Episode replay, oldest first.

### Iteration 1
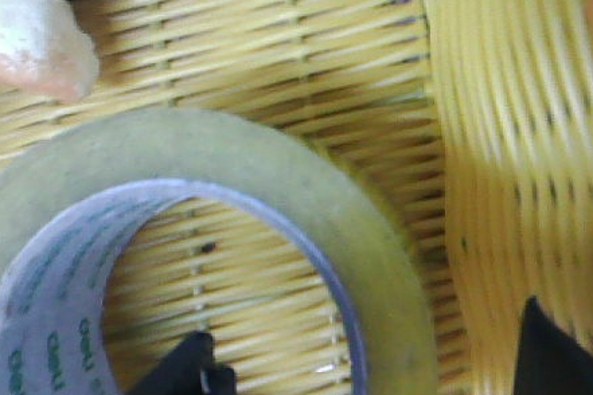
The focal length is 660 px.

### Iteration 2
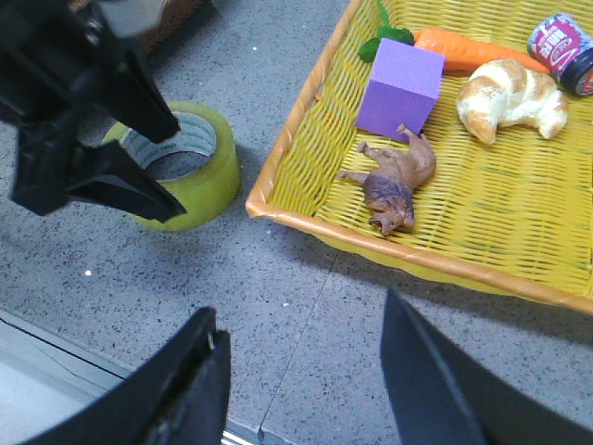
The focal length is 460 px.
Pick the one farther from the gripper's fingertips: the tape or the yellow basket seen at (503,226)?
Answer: yellow basket
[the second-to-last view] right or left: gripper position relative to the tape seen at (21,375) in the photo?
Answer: right
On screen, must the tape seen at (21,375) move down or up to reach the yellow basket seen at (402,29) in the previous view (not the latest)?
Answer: up
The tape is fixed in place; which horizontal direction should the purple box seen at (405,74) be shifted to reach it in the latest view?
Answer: left
